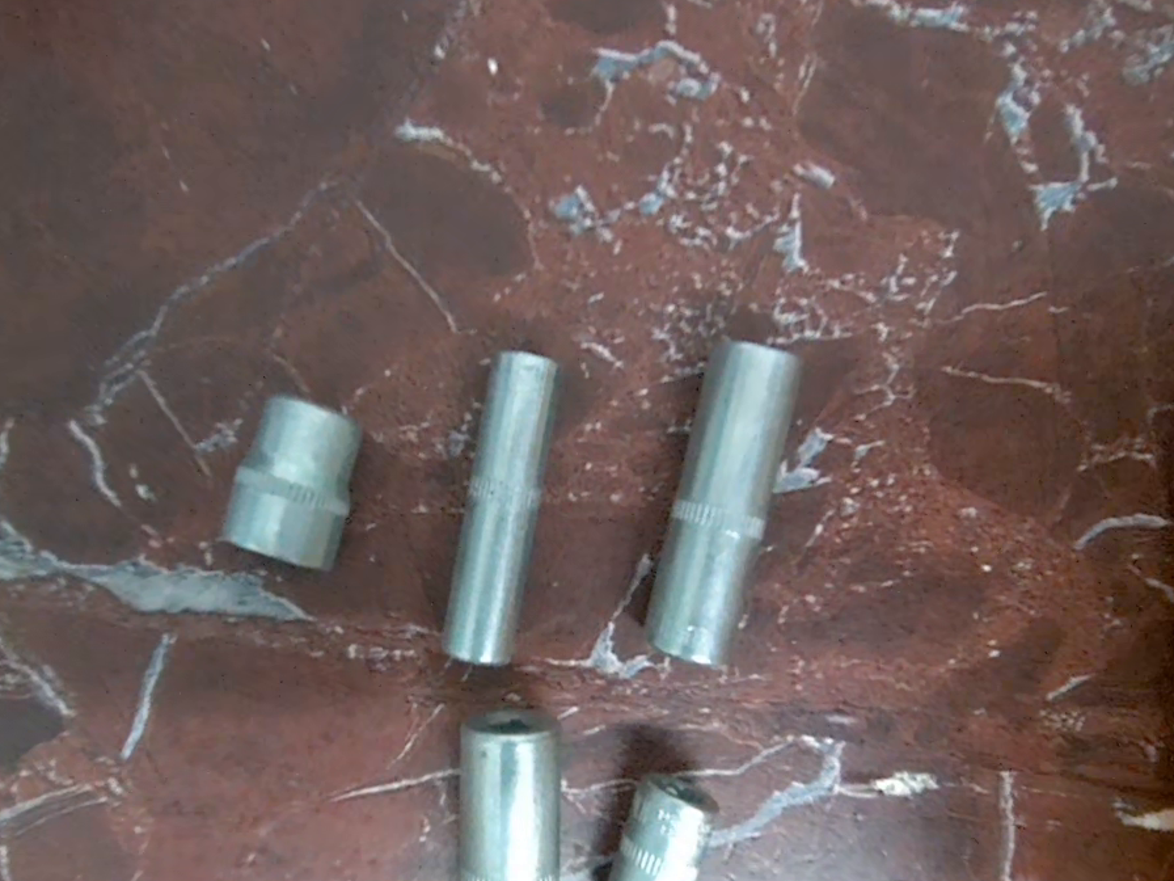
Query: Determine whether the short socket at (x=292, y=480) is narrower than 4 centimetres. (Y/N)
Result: Y.
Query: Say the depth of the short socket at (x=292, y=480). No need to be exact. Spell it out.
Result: Thirteen centimetres.
